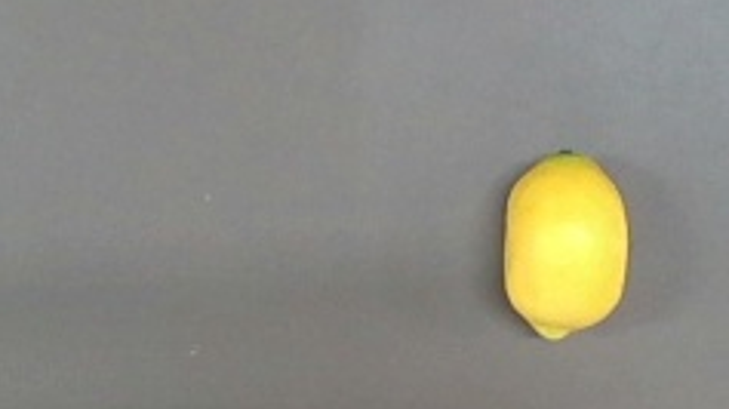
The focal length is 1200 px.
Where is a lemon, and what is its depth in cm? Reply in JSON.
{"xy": [567, 250], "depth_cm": 55.8}
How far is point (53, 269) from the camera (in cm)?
63.1
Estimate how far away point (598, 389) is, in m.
0.634
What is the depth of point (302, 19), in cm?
61.2
